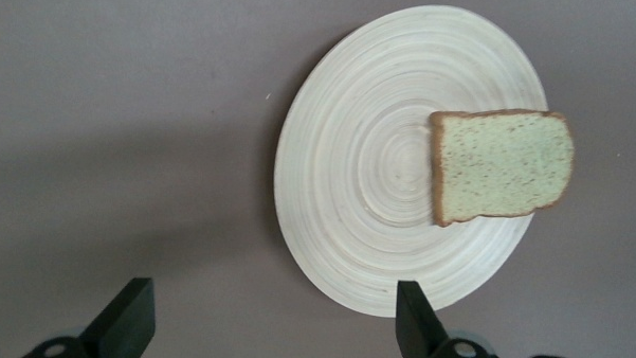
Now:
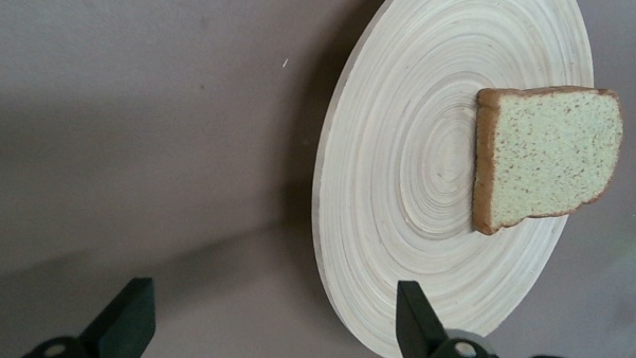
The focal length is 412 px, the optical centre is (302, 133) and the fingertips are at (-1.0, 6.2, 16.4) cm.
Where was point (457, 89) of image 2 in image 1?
[409, 112]
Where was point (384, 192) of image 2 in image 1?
[343, 185]
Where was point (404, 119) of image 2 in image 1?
[358, 134]
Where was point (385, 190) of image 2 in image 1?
[344, 184]
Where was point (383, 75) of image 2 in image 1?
[331, 103]
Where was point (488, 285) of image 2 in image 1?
[447, 269]
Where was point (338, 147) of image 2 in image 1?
[292, 151]
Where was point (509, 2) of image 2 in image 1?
[448, 46]
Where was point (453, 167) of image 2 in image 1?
[411, 172]
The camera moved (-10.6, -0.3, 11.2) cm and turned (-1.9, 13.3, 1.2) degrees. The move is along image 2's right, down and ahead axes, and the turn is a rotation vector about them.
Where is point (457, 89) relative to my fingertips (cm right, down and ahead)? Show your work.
Match in image 1: (409, 112)
Lens distortion: small
With the camera's turn undone = (409, 112) rotated by (1.9, -13.3, -1.2) degrees = (311, 98)
Parallax in x = 311 - 457 = -146 px
Pixels from centre = 311 - 302 = 9 px
Depth = (focal length · move right - pixels from centre · move ahead) / parallax = (412 · (-10.6) - 9 · 11.2) / (-146) = (-4367.2 - 100.8) / (-146) = -4468 / (-146) = 30.6 cm
Right of the camera = (x - centre x) · depth / focal length = (457 - 302) · 30.6 / 412 = 11.5 cm
Down from the camera = (y - centre y) · depth / focal length = (89 - 133) · 30.6 / 412 = -3.3 cm
From the fingertips = (right, down, depth) - fingertips = (11.5, -3.3, 30.6) - (-1.0, 6.2, 16.4) = (12.5, -9.5, 14.2) cm
Would closing now pinch that exact spot? no
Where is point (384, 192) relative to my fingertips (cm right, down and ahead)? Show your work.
Match in image 1: (343, 185)
Lens distortion: small
With the camera's turn undone = (343, 185) rotated by (1.9, -13.3, -1.2) degrees = (248, 171)
Parallax in x = 248 - 384 = -136 px
Pixels from centre = 248 - 302 = -54 px
Depth = (focal length · move right - pixels from centre · move ahead) / parallax = (412 · (-10.6) - (-54) · 11.2) / (-136) = (-4367.2 - (-604.8)) / (-136) = -3762.4 / (-136) = 27.7 cm
Right of the camera = (x - centre x) · depth / focal length = (384 - 302) · 27.7 / 412 = 5.5 cm
Down from the camera = (y - centre y) · depth / focal length = (192 - 133) · 27.7 / 412 = 4.0 cm
From the fingertips = (right, down, depth) - fingertips = (5.5, 4.0, 27.7) - (-1.0, 6.2, 16.4) = (6.5, -2.2, 11.3) cm
Would closing now pinch that exact spot? no
